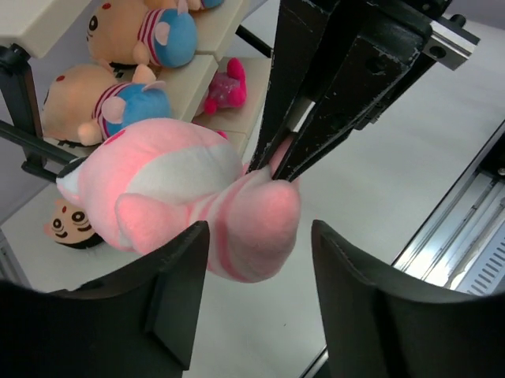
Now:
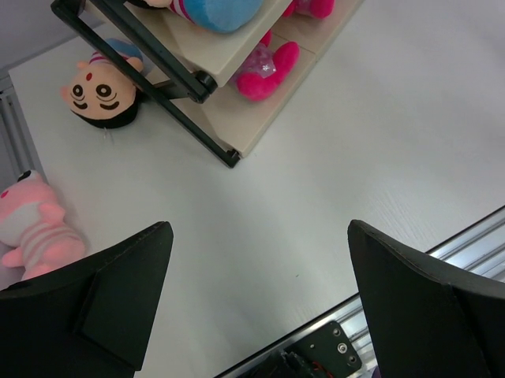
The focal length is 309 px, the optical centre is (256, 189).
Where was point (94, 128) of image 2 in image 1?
[77, 251]
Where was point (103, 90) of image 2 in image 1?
[78, 216]
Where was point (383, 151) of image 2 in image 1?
[324, 189]
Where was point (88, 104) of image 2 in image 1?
[68, 231]
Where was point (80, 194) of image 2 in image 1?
hidden
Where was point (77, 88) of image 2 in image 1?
[56, 221]
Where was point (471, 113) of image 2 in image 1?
[383, 135]
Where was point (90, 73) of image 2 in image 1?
[64, 206]
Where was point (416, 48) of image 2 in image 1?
hidden
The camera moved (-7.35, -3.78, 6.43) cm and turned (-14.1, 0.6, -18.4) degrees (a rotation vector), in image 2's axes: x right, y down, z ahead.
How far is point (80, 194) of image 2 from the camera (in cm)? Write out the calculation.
In image 1: hidden, so can't triangulate
Depth by eye ≈ 53.7 cm
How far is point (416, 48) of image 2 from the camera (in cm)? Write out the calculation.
In image 1: hidden, so can't triangulate
Depth by eye ≈ 56.6 cm
